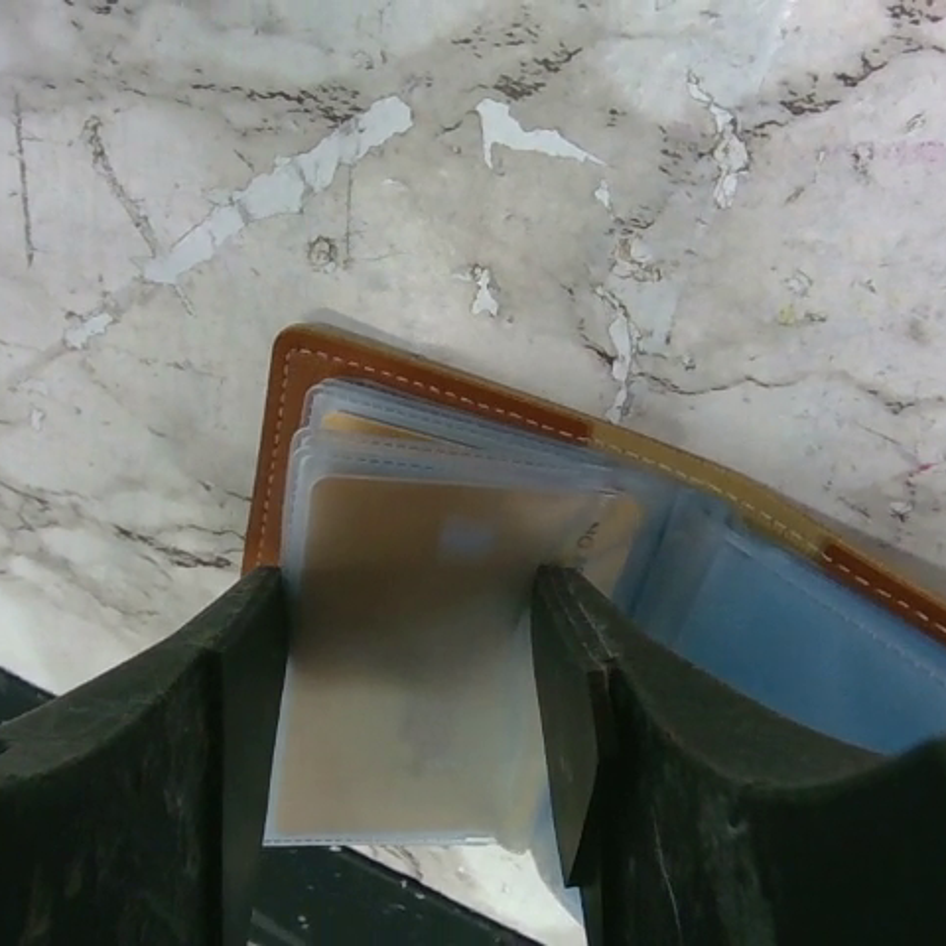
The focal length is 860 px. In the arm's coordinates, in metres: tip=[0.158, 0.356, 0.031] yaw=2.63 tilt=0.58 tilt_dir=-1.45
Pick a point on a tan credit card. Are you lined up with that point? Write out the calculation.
Tan credit card: pixel (408, 724)
Spot straight below the gripper: (414, 583)
Offset right in the picture ≈ 0.001 m
Offset up in the picture ≈ -0.028 m
Picture right, in the arm's axes = (cos(yaw), sin(yaw)) = (cos(2.63), sin(2.63)) = (-0.872, 0.490)
Picture up, in the arm's axes = (-sin(yaw), cos(yaw)) = (-0.490, -0.872)
Move = offset right × picture right + offset up × picture up = 0.001 × (-0.872, 0.490) + (-0.028) × (-0.490, -0.872) = (0.013, 0.025) m
New position = tip + move = (0.158, 0.356) + (0.013, 0.025) = (0.171, 0.381) m
Length of the move = √(0.013² + 0.025²) = 0.028 m
Lined up (within 0.02 m)? 0.028 ≥ 0.02, so no
